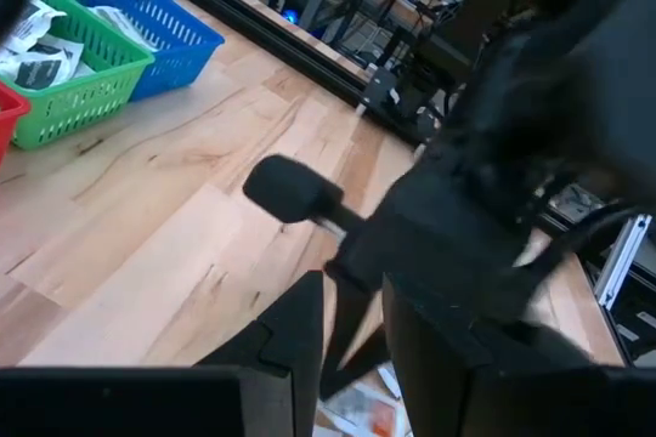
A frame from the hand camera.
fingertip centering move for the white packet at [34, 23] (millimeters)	left 223 and up 95
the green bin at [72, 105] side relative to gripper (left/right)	left
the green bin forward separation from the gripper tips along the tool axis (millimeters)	172
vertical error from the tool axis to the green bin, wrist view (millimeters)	up 40
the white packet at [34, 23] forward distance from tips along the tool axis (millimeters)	224
